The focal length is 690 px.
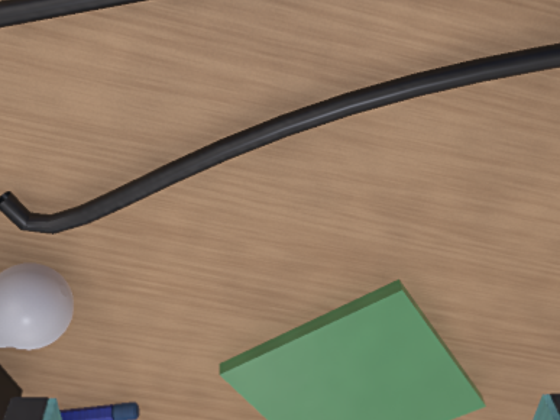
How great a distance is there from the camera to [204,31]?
0.643 ft

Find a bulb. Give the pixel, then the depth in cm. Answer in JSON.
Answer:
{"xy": [9, 315], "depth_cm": 21.8}

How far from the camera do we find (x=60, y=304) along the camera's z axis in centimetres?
22.6

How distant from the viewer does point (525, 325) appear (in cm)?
27.2

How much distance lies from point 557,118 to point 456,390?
0.398 feet

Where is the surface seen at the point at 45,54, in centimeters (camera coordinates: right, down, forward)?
(-6.7, -4.4, 19.7)

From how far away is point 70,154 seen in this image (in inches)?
8.51

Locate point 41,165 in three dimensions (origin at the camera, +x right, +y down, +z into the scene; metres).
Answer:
(-0.076, -0.014, 0.218)

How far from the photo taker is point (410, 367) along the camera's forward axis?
10.78 inches

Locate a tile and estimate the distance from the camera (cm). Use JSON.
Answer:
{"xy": [355, 378], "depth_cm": 27.6}

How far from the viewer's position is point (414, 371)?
27.6cm

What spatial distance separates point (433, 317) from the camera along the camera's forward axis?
0.267m

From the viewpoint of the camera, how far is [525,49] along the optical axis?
0.662 ft
